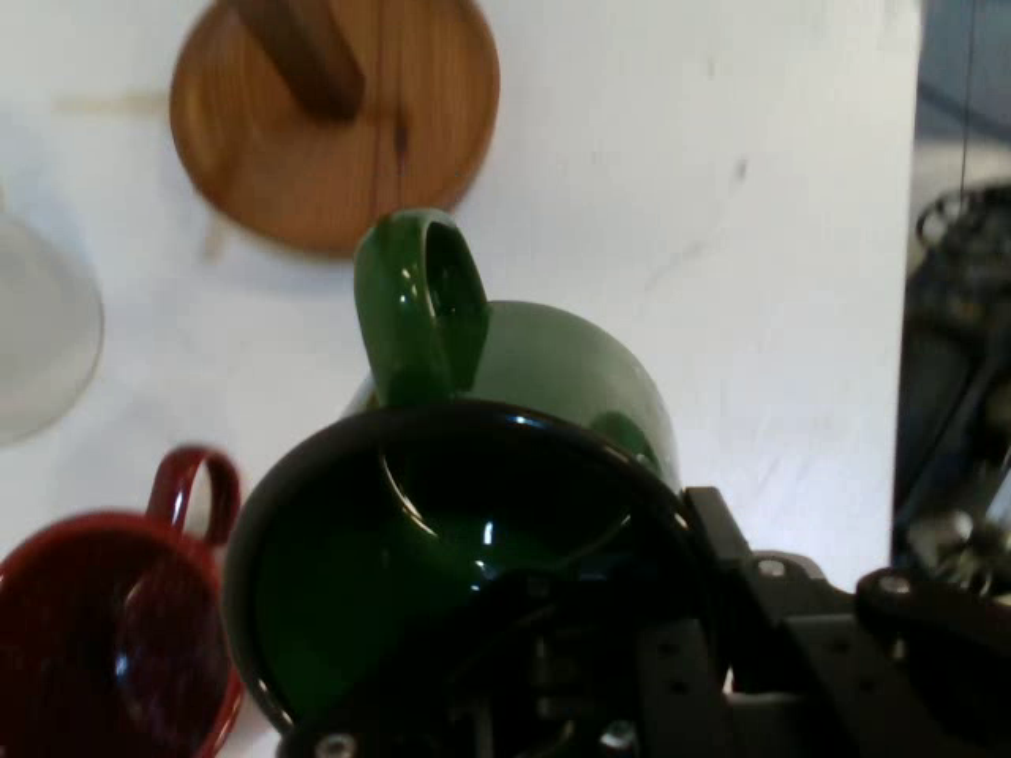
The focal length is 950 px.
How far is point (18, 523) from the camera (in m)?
0.415
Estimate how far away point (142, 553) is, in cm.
38.2
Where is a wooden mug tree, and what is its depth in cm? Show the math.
Location: (327, 114)
Edge pixels: (172, 127), (492, 127)
Span in pixels = 492 − 172 = 320 px
True span ≈ 14.5 cm
Depth = focal length × true span / span in pixels = 950 × 14.5 / 320 = 43.0 cm
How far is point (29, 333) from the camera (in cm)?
37.9
